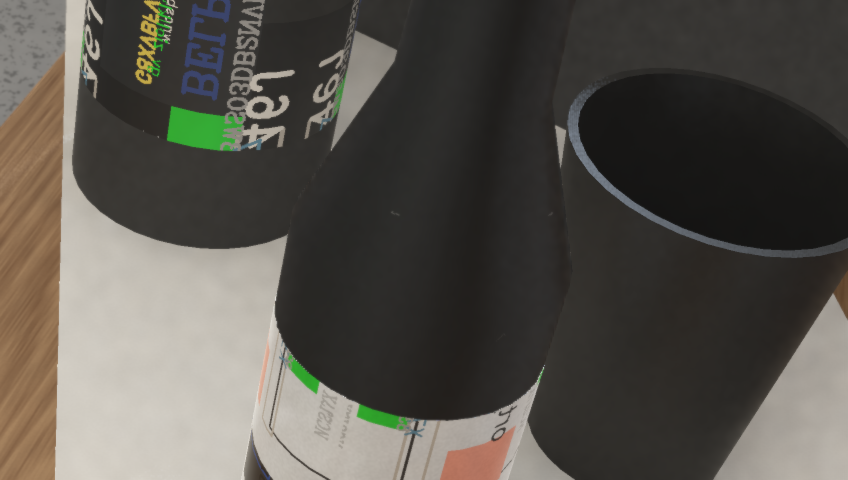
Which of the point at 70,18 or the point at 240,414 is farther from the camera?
the point at 70,18

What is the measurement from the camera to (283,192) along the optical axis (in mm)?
559

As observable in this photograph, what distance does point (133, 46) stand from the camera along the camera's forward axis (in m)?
0.521

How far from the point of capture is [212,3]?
50.4cm

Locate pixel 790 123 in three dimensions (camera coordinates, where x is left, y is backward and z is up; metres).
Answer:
(-0.108, -0.499, 0.034)

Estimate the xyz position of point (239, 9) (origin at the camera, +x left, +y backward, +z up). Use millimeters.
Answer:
(55, -505, 69)

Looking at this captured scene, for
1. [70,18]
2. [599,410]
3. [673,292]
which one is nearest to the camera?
[673,292]

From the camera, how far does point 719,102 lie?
50.5cm

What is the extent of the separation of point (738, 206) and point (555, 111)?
6.24 inches

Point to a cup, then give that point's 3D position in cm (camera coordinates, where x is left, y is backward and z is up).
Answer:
(674, 295), at (-6.6, -44.6, -1.5)

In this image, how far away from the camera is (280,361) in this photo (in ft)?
1.166

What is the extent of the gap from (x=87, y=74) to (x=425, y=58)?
258mm

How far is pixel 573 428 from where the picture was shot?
0.495 m

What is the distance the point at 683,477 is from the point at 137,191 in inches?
7.77

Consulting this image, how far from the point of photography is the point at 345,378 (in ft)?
1.118

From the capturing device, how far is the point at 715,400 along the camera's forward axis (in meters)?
0.473

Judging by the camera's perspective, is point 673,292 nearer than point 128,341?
Yes

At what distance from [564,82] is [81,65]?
7.66 inches
